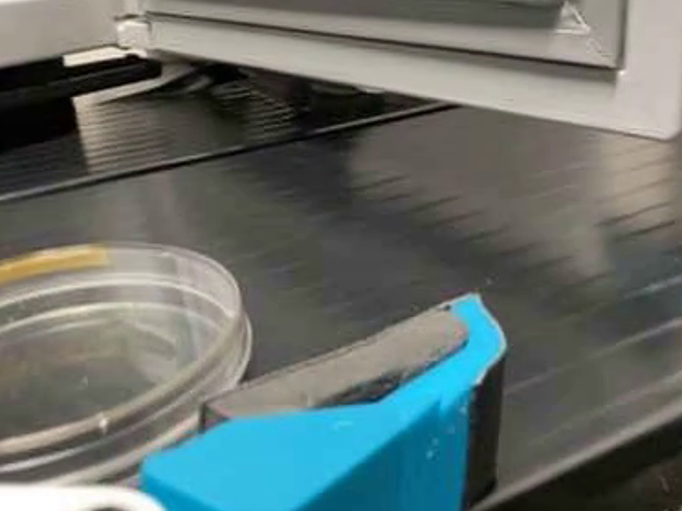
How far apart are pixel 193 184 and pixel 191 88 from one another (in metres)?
0.17

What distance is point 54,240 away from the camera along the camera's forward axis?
11.70 inches

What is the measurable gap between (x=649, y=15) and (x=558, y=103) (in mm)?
41

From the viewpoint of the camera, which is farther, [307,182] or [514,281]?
[307,182]

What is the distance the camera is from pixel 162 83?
0.49m

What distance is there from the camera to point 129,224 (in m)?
0.31

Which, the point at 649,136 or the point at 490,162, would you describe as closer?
the point at 649,136

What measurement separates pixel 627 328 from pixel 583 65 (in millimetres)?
84

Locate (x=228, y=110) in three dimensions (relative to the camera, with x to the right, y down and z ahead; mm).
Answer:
(-62, -79, 452)

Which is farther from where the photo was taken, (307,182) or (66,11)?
(66,11)

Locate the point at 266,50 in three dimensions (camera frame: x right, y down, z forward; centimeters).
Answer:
(-3.3, -9.2, 36.8)

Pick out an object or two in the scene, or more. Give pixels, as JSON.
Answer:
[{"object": "dish", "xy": [43, 359]}]

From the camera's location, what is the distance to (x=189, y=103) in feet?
1.54

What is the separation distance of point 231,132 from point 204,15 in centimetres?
5.8

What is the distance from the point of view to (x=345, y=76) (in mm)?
329

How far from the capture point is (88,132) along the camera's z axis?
43.1 cm

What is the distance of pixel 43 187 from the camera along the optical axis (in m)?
0.35

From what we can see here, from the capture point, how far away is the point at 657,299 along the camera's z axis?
22.7 centimetres
